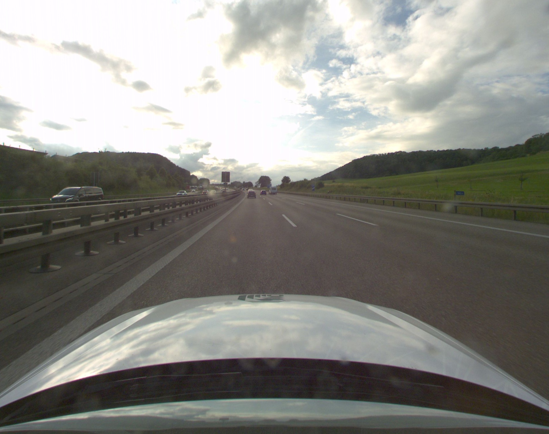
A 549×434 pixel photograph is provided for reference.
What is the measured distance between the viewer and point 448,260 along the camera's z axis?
6.18m

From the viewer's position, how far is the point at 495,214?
16.2m

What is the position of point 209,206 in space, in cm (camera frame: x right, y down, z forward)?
(-558, -90, 2363)

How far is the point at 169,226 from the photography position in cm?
1131

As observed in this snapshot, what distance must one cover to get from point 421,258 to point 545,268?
200 centimetres

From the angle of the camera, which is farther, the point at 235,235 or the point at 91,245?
the point at 235,235

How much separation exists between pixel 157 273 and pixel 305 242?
4.25 metres

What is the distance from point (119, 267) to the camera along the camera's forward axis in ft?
17.8

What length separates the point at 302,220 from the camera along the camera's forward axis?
13.9 meters

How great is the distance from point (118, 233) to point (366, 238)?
24.5ft

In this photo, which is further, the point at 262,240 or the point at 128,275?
the point at 262,240

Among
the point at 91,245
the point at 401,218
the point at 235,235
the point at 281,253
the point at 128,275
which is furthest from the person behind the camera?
the point at 401,218

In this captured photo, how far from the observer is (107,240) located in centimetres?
796

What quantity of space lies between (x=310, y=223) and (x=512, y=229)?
7.17 m

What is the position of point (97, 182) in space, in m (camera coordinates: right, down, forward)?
(-27.25, -5.12, 40.86)

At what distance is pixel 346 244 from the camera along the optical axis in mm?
7815

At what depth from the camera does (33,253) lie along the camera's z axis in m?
4.34

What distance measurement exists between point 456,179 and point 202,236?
8653 cm

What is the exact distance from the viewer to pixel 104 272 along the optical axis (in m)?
5.20

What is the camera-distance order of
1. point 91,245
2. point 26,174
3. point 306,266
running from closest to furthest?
1. point 306,266
2. point 91,245
3. point 26,174

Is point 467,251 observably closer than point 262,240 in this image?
Yes

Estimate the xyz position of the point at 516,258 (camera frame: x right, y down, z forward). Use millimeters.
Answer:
(5048, 820, 6332)

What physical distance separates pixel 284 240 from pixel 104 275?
494 cm
